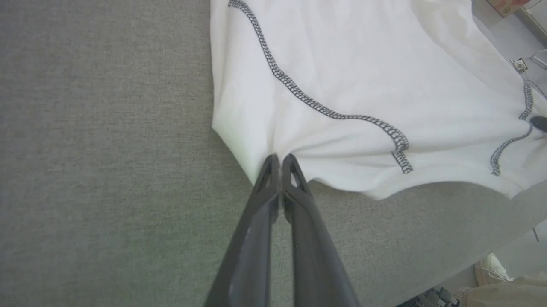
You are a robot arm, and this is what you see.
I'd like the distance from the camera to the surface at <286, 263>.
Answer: 5.3 inches.
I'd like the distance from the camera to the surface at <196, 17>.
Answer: 6.9 inches.
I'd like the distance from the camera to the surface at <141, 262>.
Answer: 4.8 inches.
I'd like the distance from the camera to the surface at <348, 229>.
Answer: 6.5 inches.
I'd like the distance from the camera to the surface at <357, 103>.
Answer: 7.6 inches.
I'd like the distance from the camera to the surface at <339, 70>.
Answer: 7.9 inches.
